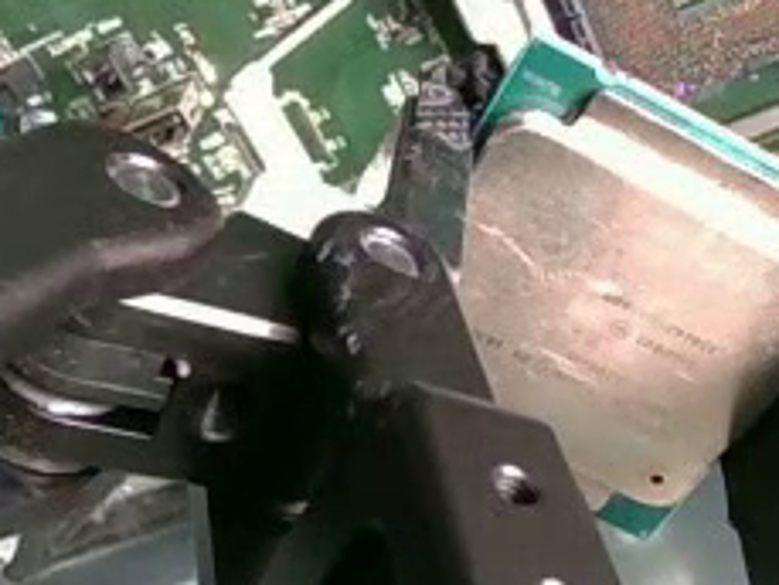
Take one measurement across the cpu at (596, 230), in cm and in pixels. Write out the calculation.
Actual size ≈ 4.2 cm
Edge pixels: (484, 128), (774, 391)
Apparent size = √((774 - 484)² + (391 - 128)²) = 391 px
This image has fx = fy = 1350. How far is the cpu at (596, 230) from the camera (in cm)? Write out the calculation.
Distance from the camera = focal length · actual size / apparent size = 1350 · 4.2 / 391 = 14.5 cm
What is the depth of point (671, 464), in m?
0.154
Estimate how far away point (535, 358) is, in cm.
14.7
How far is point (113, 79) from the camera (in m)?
0.261
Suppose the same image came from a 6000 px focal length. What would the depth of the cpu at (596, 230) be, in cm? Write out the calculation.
Distance from the camera = focal length · actual size / apparent size = 6000 · 4.2 / 391 = 64.5 cm
